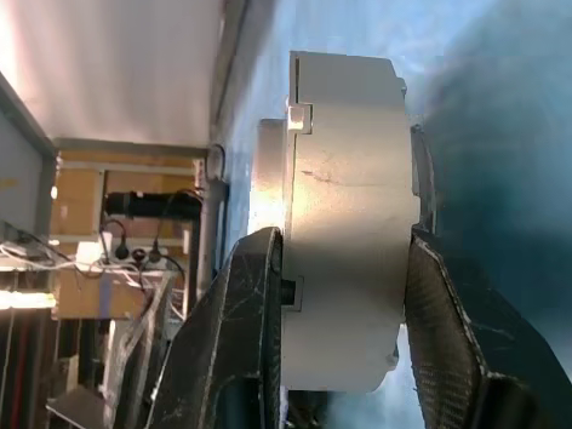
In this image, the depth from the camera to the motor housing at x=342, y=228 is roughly 9.3cm.
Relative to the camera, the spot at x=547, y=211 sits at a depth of 10.3cm.
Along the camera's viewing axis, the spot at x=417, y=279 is 8.7cm out.
